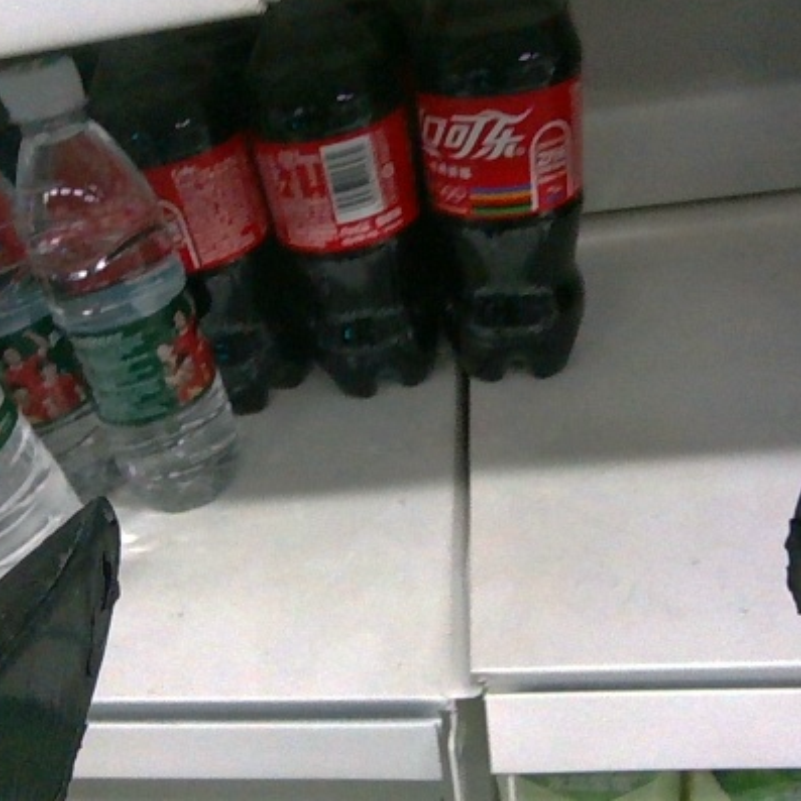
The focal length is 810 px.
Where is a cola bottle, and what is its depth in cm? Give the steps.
Location: (499, 65)
Endpoints: (420, 126), (580, 123)
Size in the image = √((580 - 420)² + (126 - 123)²) = 160 px
Physical size ≈ 7.3 cm
Depth = focal length × physical size / size in the image = 810 × 7.3 / 160 = 37.0 cm
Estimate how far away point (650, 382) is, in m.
0.420
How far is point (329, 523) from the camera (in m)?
0.390
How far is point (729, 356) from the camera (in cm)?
42.6
